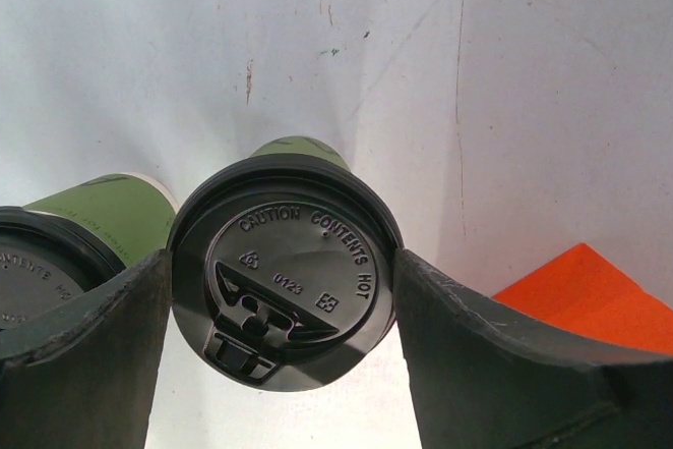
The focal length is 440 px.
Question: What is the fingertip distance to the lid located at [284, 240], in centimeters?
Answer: 0.8 centimeters

